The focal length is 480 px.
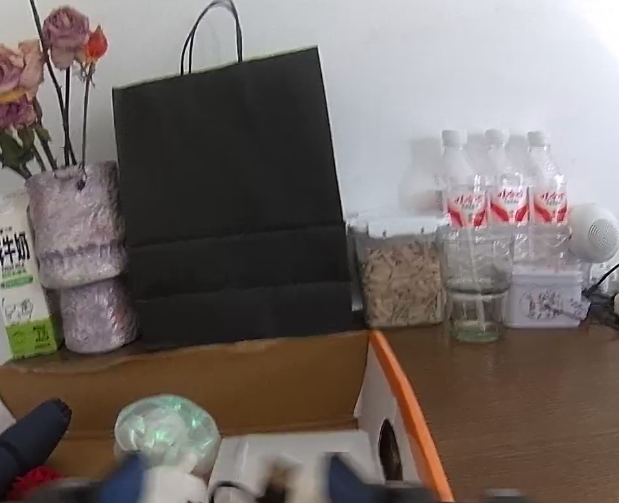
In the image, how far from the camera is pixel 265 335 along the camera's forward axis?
55.1 cm

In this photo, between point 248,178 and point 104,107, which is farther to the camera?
point 104,107

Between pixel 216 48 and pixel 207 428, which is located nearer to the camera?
pixel 207 428

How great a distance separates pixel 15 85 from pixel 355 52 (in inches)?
16.42

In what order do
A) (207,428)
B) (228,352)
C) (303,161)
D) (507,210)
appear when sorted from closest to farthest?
(207,428)
(228,352)
(303,161)
(507,210)

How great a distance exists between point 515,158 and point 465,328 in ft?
0.83

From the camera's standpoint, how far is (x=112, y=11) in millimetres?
603

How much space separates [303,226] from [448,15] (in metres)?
0.37

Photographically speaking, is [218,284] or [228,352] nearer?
[228,352]

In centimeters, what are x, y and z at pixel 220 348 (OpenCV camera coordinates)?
(-6.3, 6.9, 33.4)

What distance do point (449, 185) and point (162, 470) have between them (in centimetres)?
48.5

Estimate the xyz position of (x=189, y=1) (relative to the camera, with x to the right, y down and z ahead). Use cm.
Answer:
(-15.0, -35.9, 60.1)

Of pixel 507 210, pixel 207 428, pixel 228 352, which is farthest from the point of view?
pixel 507 210

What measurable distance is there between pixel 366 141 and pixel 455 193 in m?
0.13

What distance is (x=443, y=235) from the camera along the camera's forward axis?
529 mm

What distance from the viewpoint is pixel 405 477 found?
195 mm

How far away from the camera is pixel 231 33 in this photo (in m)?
0.60

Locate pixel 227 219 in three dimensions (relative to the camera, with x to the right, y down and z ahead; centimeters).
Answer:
(-9.1, -3.7, 54.0)

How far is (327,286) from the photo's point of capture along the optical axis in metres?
0.54

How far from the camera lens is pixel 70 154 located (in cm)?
52.5

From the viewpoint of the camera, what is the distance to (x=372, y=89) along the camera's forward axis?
616 millimetres

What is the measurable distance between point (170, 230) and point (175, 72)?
0.24m

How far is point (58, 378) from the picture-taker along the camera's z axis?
335mm
